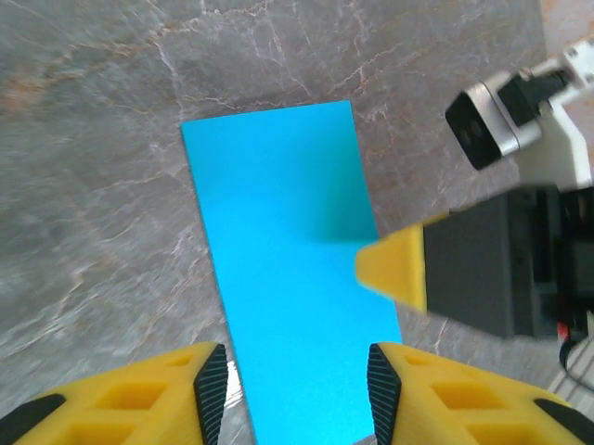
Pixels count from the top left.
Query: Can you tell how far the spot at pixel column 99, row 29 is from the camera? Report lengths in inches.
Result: 6
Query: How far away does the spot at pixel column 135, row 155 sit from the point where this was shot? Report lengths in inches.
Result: 6
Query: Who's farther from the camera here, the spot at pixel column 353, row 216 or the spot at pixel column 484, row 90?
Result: spot at pixel column 353, row 216
